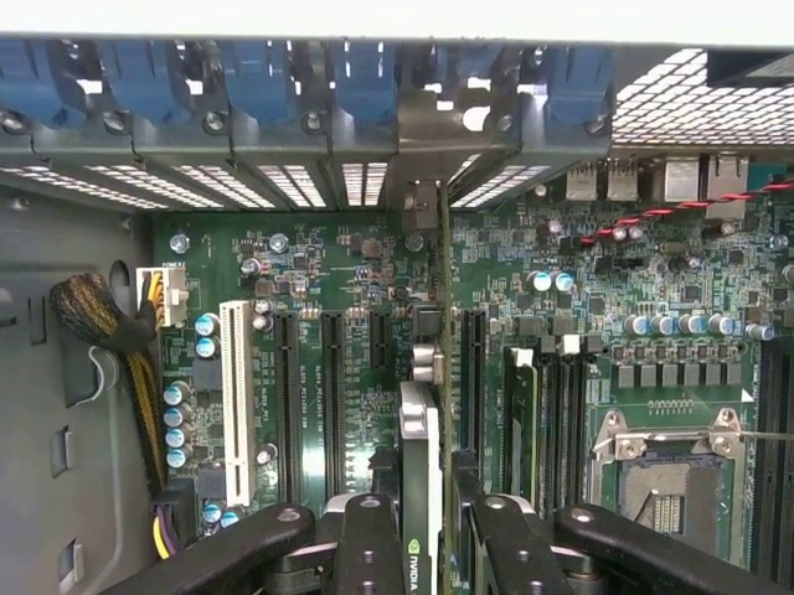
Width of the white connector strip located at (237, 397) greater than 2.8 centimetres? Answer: no
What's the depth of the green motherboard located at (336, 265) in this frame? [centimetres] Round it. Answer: Close to 21 centimetres.
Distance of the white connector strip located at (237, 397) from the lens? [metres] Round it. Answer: 0.20 metres from the camera.
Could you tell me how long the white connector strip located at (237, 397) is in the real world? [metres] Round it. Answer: I'd say 0.09 metres.
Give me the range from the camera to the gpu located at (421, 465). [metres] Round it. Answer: Estimated at 0.14 metres.
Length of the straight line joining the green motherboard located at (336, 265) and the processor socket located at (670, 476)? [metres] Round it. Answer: Roughly 0.18 metres in a straight line.
